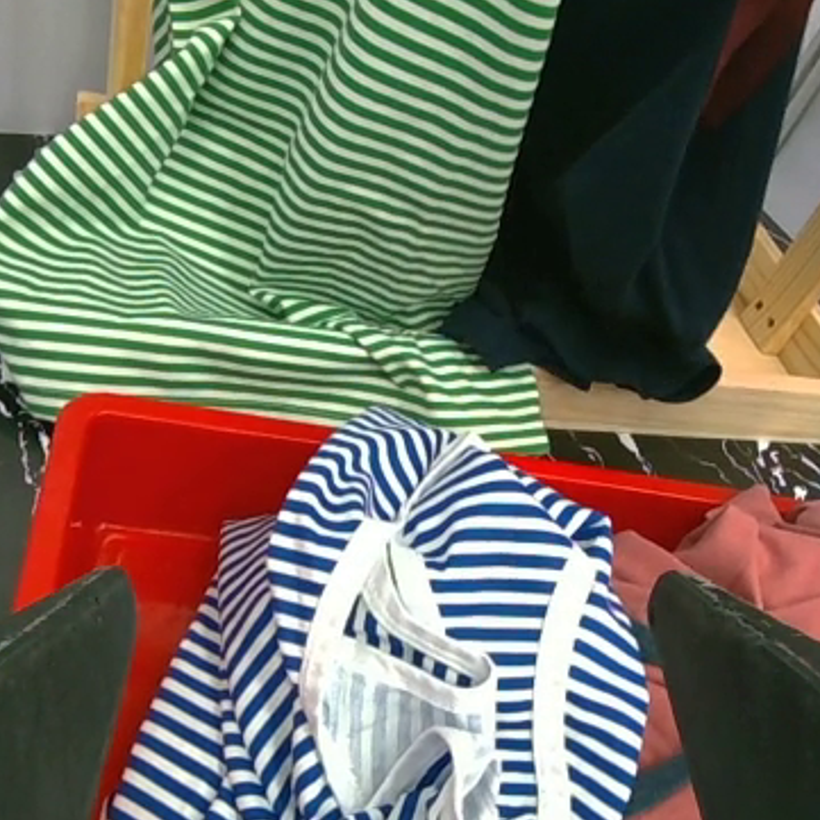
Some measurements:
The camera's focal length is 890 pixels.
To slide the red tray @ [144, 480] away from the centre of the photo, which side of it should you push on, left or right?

Right

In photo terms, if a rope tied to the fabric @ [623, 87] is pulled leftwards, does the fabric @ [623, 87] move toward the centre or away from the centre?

Toward the centre

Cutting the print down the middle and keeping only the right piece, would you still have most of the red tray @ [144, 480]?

No

